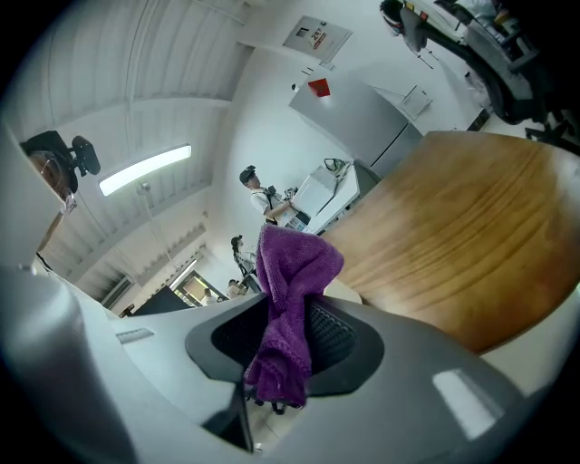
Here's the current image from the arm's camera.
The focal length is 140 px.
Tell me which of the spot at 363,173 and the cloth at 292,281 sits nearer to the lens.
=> the cloth at 292,281
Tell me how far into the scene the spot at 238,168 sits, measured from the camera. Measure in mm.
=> 2348 millimeters
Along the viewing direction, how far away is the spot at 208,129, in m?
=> 1.891 meters
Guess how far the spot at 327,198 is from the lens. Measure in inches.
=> 43.4 inches
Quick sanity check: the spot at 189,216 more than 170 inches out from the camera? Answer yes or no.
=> no
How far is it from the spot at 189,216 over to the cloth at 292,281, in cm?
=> 396.5 centimeters
